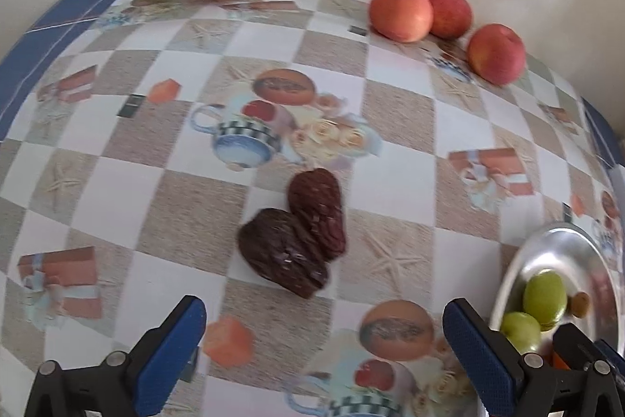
**Question:** To drag the wrinkled dark brown fruit near (274, 242) across to the green fruit near (520, 326), does it go up or down in the image?
**Answer:** down

**Question:** In the frame, is the wrinkled dark brown fruit near (274, 242) to the right or to the left of the green fruit near (520, 326)?
**Answer:** left

**Question:** Is the 80 mm opening of the gripper wide enough for the wrinkled dark brown fruit near (274, 242)?
**Answer:** yes

**Question:** Getting the silver tray near (561, 248) to the wrinkled dark brown fruit near (274, 242) means moving it which way on screen, right or left?
**Answer:** left

